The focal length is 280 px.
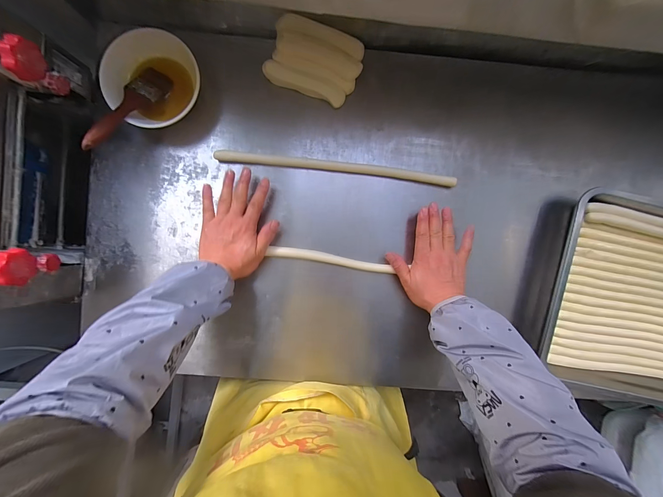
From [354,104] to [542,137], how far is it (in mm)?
339

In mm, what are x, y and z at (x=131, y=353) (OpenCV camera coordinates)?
(-191, 100, 266)

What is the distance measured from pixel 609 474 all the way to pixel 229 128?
2.138 feet

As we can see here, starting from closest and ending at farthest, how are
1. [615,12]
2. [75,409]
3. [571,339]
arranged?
[75,409] < [615,12] < [571,339]

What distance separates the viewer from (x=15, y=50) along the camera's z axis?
0.320 metres

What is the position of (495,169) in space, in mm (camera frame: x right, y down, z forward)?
(298, -144, 506)

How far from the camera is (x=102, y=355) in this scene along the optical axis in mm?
259

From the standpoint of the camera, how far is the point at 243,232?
0.449 m

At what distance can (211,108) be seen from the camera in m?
0.490

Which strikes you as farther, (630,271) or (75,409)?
(630,271)

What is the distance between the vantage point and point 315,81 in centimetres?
47.2

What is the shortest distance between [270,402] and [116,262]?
356 mm

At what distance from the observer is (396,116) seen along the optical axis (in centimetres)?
49.0

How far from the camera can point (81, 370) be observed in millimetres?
242

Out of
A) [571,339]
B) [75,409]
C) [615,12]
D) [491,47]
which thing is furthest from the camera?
[571,339]

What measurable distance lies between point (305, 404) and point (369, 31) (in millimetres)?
615

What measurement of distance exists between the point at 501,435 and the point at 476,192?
38.1 centimetres

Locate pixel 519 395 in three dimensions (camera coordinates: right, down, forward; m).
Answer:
(0.215, 0.168, 0.318)

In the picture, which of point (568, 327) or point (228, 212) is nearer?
point (228, 212)

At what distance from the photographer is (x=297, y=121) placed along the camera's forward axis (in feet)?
1.612

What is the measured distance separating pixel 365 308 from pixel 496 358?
242mm

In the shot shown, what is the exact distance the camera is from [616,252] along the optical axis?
1.613ft

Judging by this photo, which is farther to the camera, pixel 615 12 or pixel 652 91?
pixel 652 91
